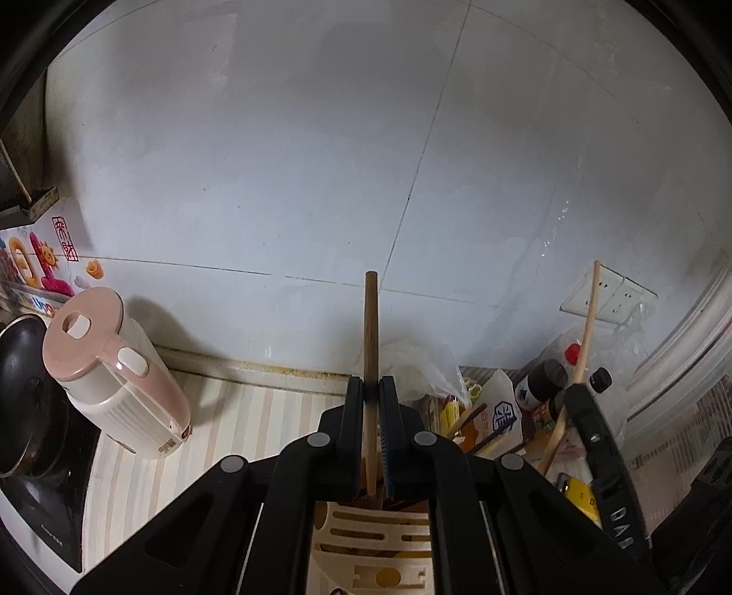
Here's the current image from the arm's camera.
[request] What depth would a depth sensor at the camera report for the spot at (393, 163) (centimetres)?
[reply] 20.6 cm
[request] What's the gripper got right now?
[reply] It has an upright brown wooden stick, likely a chopstick, between its fingertips.
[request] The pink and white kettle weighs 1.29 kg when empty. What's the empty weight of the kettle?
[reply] 1.29 kg
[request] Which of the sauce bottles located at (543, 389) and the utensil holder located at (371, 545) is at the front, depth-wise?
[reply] the utensil holder
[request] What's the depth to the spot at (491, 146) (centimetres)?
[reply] 19.0 cm
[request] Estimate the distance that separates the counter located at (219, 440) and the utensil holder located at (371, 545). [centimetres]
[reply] 30.5 cm
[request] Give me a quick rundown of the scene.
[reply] It's a kitchen counter with a striped surface against a pale panelled wall. A pink and white kettle and a dark pan are on the left, with bottles, plastic bags and a wall socket on the right. A black gripper reaches in from the bottom over a cream slotted container.
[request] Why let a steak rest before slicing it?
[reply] Resting helps the meat hold on to its juices instead of losing them on the board.
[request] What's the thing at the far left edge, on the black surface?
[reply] A dark frying pan or wok
